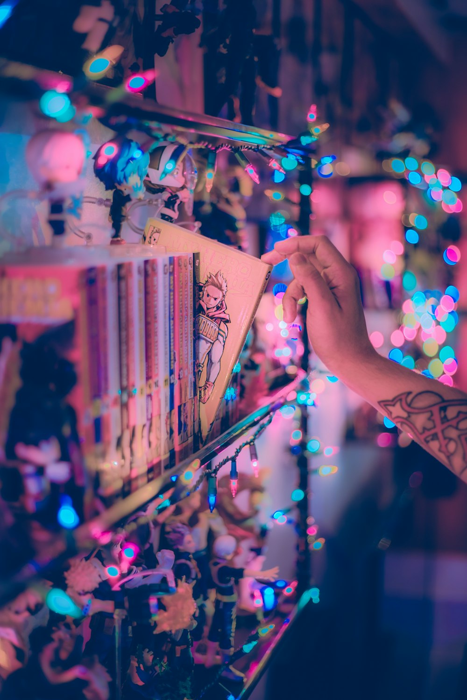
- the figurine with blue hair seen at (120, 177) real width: 46 millimeters
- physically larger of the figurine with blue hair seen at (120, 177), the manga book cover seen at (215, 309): the manga book cover
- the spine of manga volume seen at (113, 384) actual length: 166 millimeters
